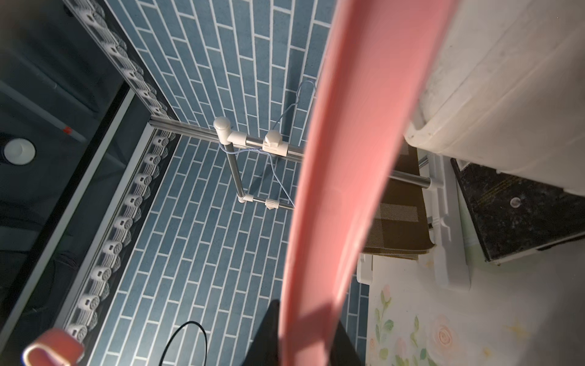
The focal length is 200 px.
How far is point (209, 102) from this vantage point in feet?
2.233

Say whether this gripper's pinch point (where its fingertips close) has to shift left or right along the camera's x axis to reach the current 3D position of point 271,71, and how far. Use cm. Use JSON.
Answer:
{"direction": "left", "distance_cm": 6.1}

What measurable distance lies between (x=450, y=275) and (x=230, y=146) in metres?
0.480

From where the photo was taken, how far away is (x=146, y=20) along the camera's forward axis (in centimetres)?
48.1

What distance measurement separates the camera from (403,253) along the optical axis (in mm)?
396

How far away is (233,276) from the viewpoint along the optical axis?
712mm

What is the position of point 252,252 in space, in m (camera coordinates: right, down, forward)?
(-0.154, 0.213, 0.743)

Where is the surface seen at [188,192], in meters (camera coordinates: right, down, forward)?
(-0.401, 0.012, 0.771)

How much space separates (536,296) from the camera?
27.6 cm

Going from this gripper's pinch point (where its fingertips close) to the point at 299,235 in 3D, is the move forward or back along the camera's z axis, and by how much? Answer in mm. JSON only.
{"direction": "back", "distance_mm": 26}

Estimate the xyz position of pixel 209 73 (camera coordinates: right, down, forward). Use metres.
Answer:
(-0.242, -0.304, 0.578)

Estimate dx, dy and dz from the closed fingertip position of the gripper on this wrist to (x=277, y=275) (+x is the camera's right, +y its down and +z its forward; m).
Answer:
(-0.066, 0.237, 0.640)

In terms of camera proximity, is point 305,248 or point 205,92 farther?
point 205,92

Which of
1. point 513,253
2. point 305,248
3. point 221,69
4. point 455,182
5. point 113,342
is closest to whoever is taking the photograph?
point 305,248

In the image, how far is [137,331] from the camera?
62.8 centimetres

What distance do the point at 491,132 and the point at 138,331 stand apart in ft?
2.980

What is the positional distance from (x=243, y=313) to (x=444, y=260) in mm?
604

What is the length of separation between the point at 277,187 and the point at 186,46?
49.4 centimetres

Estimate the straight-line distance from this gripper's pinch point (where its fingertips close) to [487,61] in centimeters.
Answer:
18.5

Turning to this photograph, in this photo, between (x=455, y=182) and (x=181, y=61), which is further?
(x=181, y=61)

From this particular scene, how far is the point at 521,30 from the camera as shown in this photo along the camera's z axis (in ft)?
0.392

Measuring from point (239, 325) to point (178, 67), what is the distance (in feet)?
2.487

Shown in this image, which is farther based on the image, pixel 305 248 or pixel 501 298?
pixel 501 298

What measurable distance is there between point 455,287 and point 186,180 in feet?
2.755

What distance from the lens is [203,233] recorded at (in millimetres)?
736

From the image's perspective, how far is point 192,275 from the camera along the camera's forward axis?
0.693m

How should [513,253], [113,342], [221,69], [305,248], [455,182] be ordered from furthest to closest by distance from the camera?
[113,342]
[221,69]
[455,182]
[513,253]
[305,248]
